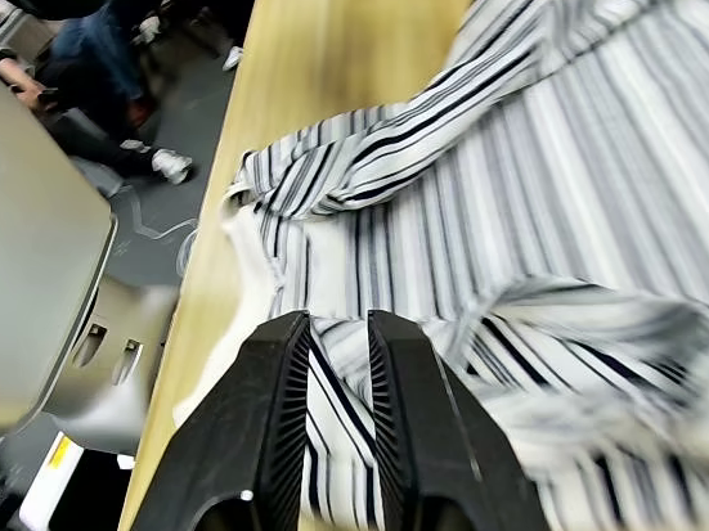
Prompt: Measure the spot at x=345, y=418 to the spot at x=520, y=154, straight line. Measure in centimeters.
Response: The 3D distance between the spot at x=345, y=418 and the spot at x=520, y=154 comes to 14.6 centimeters.

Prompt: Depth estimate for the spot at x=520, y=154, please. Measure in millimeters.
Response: Relative to the camera, the spot at x=520, y=154 sits at a depth of 193 millimeters.

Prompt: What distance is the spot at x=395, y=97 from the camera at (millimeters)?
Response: The depth of the spot at x=395, y=97 is 258 millimeters.

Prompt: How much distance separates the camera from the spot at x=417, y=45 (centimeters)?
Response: Looking through the camera, the spot at x=417, y=45 is about 27.8 centimeters away.

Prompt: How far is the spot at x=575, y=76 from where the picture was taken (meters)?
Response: From where the picture was taken, the spot at x=575, y=76 is about 0.203 meters away.

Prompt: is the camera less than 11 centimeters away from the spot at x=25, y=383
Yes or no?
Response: No

